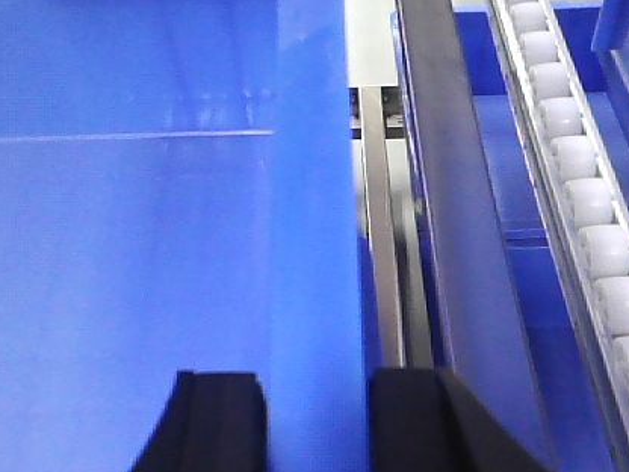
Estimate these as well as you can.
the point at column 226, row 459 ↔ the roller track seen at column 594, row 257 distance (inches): 14.8
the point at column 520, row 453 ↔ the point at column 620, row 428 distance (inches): 12.1
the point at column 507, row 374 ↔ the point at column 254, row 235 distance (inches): 4.8
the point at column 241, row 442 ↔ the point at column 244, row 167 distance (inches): 9.9
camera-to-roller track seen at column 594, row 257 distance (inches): 16.7
